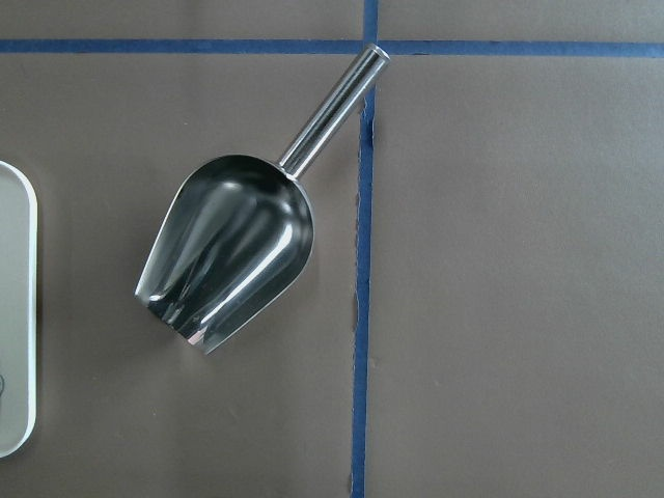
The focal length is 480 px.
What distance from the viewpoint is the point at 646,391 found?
14.27 inches

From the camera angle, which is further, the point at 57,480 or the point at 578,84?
the point at 57,480

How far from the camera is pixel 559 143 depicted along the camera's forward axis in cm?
35.6

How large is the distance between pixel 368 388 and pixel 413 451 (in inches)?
2.37

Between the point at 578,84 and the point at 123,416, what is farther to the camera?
the point at 123,416

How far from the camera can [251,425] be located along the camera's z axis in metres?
0.374

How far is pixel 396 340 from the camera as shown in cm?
36.7

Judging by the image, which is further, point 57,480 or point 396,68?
point 57,480

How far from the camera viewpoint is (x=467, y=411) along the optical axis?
368 millimetres

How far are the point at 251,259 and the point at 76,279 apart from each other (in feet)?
0.486

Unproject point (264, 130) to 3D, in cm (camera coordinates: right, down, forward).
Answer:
(-5.2, -8.9, 36.3)

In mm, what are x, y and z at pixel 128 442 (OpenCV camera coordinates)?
(-161, 154, 378)

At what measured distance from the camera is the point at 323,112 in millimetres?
311

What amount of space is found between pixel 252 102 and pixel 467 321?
23.3cm

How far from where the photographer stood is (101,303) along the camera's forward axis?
0.373 meters

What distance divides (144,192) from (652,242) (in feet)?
1.267

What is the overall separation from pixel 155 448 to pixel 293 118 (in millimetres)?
279

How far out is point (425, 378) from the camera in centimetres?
36.8

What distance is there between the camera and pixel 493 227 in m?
0.361

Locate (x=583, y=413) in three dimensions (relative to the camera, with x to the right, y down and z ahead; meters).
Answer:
(0.192, 0.127, 0.365)

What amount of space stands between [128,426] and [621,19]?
48.7 centimetres
